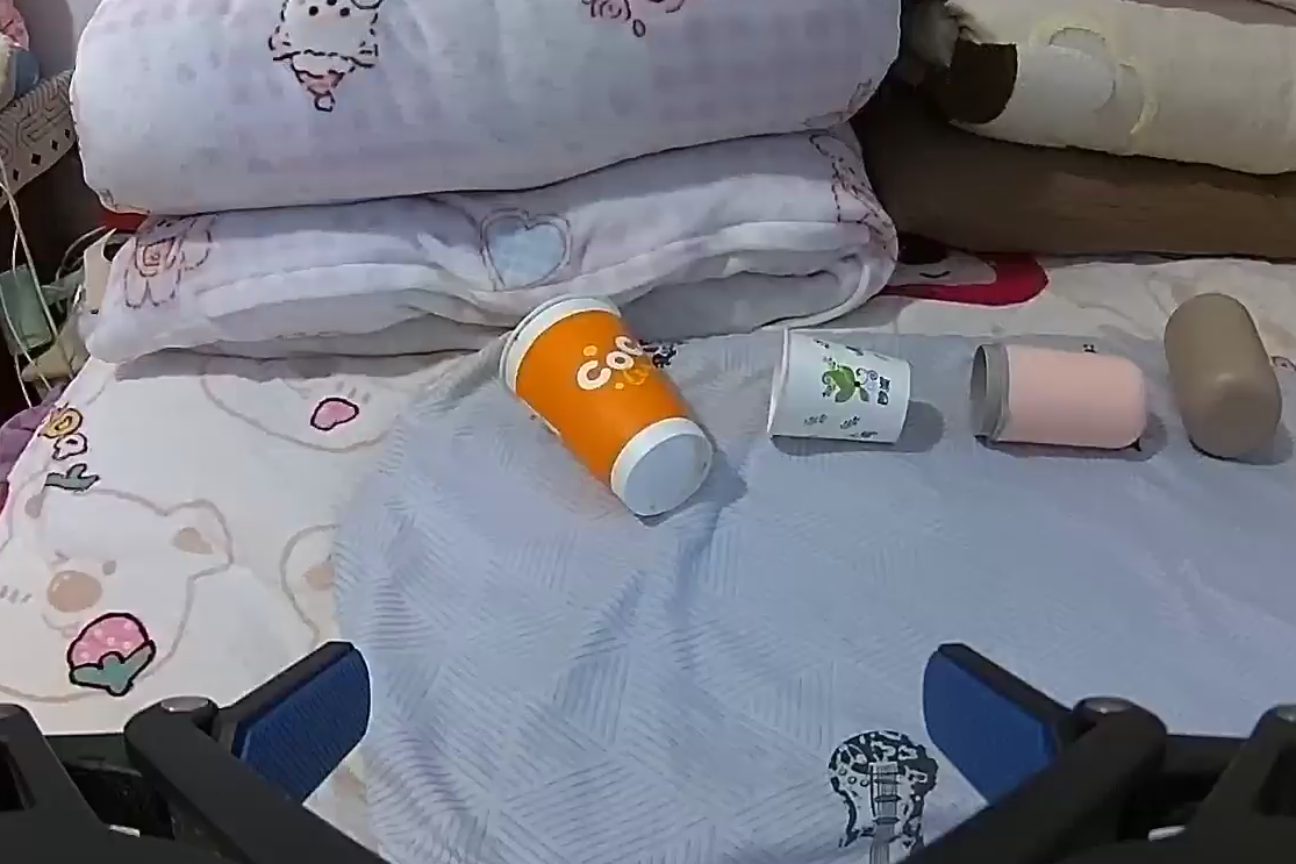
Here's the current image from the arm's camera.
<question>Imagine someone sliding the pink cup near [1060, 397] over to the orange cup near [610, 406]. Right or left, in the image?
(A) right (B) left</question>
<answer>(B)</answer>
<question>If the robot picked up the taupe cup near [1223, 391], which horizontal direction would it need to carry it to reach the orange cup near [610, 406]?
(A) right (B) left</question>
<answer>(B)</answer>
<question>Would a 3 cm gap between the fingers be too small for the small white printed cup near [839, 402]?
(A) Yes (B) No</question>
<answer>(A)</answer>
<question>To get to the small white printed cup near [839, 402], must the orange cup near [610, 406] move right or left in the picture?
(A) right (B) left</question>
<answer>(A)</answer>
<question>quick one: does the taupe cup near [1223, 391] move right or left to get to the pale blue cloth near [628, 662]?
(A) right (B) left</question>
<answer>(B)</answer>
